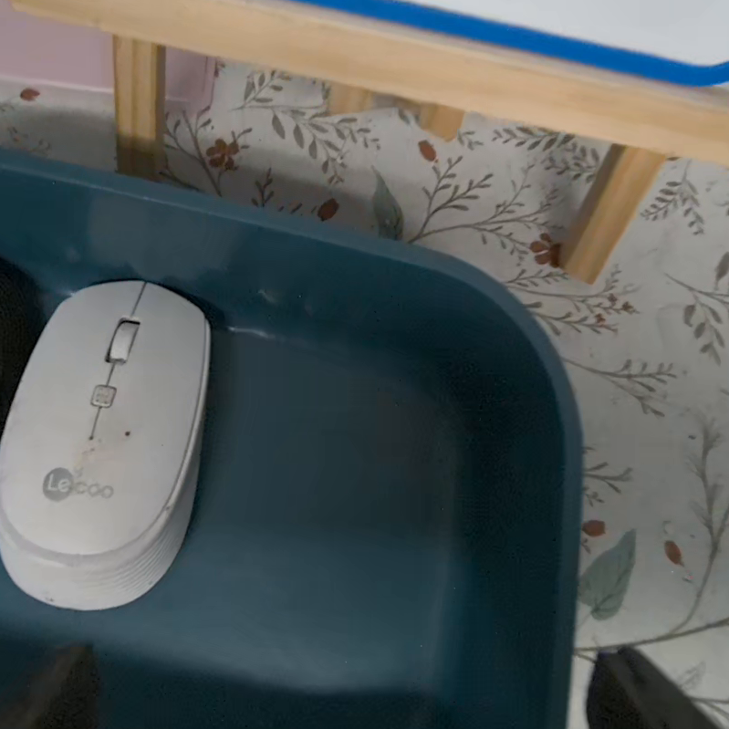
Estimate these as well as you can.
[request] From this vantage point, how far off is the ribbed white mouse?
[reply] 18.6 cm.
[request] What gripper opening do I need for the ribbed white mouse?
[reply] 5.8 cm.
